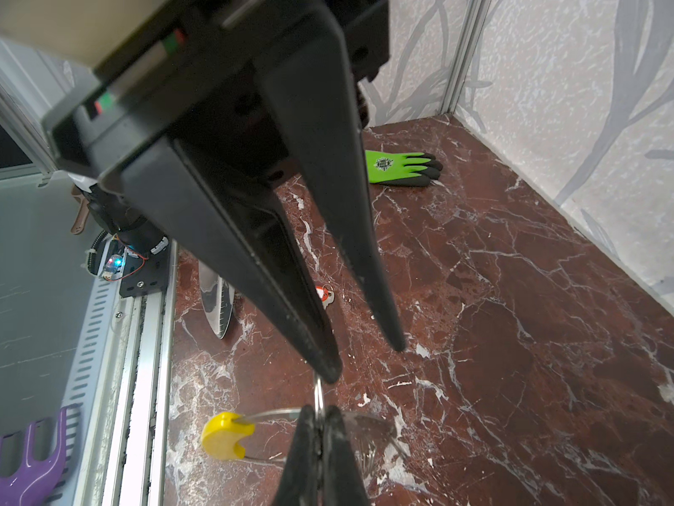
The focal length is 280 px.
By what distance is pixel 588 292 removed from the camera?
46.5cm

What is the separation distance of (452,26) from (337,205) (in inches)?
33.25

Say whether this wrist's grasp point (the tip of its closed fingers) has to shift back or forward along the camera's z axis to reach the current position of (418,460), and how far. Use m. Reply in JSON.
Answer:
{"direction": "forward", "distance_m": 0.229}

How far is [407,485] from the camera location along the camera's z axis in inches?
12.13

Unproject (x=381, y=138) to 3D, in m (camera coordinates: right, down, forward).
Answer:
(0.108, -0.268, 0.724)

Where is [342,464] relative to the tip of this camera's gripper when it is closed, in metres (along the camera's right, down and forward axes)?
(0.009, -0.005, -0.027)

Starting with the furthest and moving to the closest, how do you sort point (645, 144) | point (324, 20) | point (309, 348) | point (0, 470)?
point (645, 144) > point (0, 470) > point (309, 348) > point (324, 20)

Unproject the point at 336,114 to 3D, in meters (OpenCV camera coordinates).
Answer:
(0.000, -0.030, 0.066)

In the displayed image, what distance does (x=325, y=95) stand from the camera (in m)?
0.065

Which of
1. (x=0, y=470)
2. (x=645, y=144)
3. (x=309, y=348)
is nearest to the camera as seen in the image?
(x=309, y=348)

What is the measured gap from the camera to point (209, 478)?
30.1cm

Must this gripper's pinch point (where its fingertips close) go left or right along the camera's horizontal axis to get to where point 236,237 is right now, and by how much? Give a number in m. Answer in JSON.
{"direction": "left", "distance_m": 0.019}

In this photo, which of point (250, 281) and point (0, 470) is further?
point (0, 470)

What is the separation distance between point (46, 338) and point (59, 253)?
167 mm

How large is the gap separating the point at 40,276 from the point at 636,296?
37.59 inches

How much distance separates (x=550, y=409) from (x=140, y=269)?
24.04 inches

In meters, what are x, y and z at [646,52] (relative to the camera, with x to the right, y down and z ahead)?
(0.448, -0.273, 0.452)

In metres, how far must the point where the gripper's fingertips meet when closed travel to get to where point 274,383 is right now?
0.300

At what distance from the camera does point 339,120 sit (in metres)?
0.066

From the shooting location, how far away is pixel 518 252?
508mm

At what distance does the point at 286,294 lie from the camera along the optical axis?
0.265 ft

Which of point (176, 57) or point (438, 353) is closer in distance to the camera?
point (176, 57)

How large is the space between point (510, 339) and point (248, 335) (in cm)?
36.8

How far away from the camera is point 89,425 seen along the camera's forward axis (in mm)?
322

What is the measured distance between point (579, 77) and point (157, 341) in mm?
808

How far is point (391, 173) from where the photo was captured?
61.2cm
